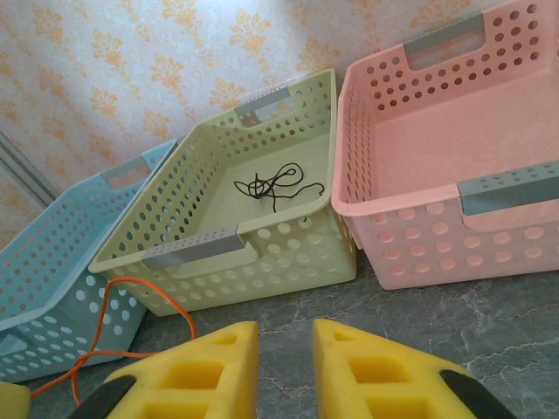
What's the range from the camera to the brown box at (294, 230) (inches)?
Not in the image.

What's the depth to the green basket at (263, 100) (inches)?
Approximately 18.1 in.

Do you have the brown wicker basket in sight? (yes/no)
No.

